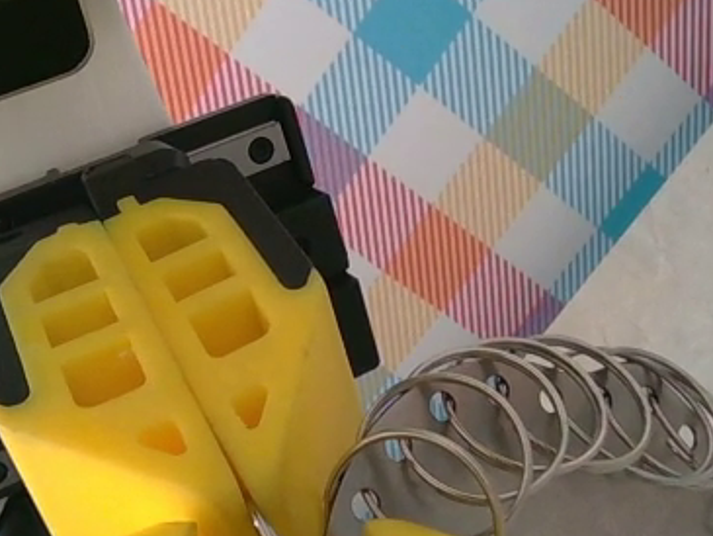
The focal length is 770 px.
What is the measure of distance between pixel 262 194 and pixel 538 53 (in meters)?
0.697

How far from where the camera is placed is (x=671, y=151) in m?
0.879

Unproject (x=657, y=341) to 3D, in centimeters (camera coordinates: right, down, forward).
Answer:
(25.6, 6.3, 69.2)

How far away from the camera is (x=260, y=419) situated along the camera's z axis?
96mm

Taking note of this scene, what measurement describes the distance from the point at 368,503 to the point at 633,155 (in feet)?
2.714

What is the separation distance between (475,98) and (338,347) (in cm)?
72.6

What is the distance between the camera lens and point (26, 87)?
13.7 centimetres

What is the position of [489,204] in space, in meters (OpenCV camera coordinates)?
(0.140, -0.068, 0.844)

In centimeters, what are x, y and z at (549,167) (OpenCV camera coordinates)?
(20.4, -10.7, 84.9)

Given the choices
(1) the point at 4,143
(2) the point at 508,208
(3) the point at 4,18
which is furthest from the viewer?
(2) the point at 508,208

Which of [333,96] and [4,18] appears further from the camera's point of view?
[333,96]

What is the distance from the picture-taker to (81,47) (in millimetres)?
137

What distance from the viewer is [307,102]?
768 millimetres

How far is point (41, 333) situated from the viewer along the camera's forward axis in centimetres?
10.9

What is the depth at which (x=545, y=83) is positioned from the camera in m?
0.821

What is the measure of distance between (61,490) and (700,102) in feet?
2.945

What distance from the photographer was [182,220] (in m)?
0.128

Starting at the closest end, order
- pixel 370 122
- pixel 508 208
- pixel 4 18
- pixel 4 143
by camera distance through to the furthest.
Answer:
pixel 4 18, pixel 4 143, pixel 370 122, pixel 508 208

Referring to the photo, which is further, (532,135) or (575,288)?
(575,288)

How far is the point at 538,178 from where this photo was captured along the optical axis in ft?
2.786

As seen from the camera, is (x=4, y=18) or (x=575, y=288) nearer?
(x=4, y=18)

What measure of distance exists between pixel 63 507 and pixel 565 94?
2.635 feet
